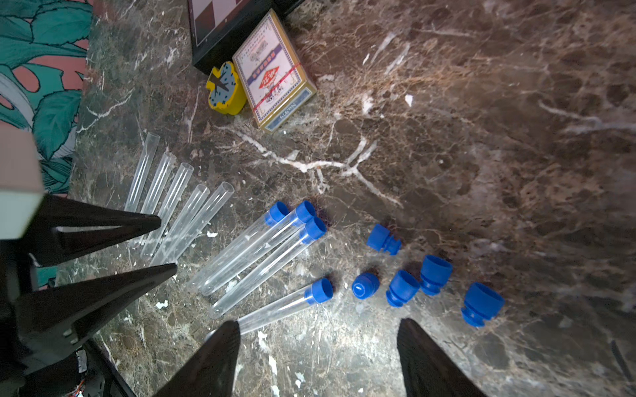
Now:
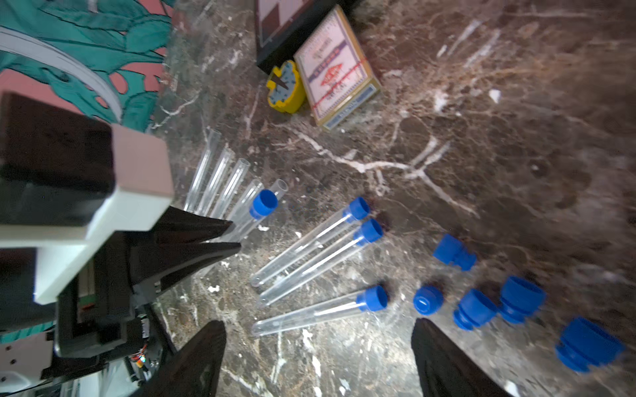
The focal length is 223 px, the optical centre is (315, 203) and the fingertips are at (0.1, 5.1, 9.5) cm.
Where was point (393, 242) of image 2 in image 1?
[335, 236]
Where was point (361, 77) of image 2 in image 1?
[297, 81]
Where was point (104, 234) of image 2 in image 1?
out of view
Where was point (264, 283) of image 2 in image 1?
[216, 291]
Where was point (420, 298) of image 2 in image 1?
[357, 284]
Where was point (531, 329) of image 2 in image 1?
[445, 297]
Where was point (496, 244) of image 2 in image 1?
[416, 229]
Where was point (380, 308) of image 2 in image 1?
[326, 299]
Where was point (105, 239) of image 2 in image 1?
out of view
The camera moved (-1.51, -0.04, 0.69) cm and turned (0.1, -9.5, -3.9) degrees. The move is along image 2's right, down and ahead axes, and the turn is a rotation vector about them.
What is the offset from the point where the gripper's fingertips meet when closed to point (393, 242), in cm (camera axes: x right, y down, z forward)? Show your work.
In image 1: (335, 236)
Lens distortion: small
Without the rotation = (335, 236) rotated by (-0.1, 9.5, 3.9) degrees = (371, 240)
Shift in x = 371 - 393 = -22 px
Pixels from centre = 371 - 315 = 56 px
Depth = (focal length * move right - pixels from centre * move ahead) / shift = (223 * (-1.51) - 56 * 0.69) / (-22) = (-336.73 - 38.64) / (-22) = -375.37 / (-22) = 17.1 cm
Right of the camera: about 6.0 cm
Down from the camera: about 2.7 cm
Offset = (right, down, depth) - fingertips = (6.0, 2.7, 17.1) - (0.1, 5.1, 9.5) = (5.9, -2.4, 7.6) cm
Would the fingertips close on that exact spot? no
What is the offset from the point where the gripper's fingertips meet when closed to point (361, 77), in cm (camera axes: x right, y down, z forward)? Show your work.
In image 1: (297, 81)
Lens distortion: small
Without the rotation = (297, 81) rotated by (-0.1, 9.5, 3.9) degrees = (342, 81)
Shift in x = 342 - 361 = -19 px
Pixels from centre = 342 - 315 = 27 px
Depth = (focal length * move right - pixels from centre * move ahead) / shift = (223 * (-1.51) - 27 * 0.69) / (-19) = (-336.73 - 18.63) / (-19) = -355.36 / (-19) = 18.7 cm
Right of the camera: about 3.9 cm
Down from the camera: about -9.9 cm
Offset = (right, down, depth) - fingertips = (3.9, -9.9, 18.7) - (0.1, 5.1, 9.5) = (3.8, -15.0, 9.2) cm
Would the fingertips close on that exact spot? no
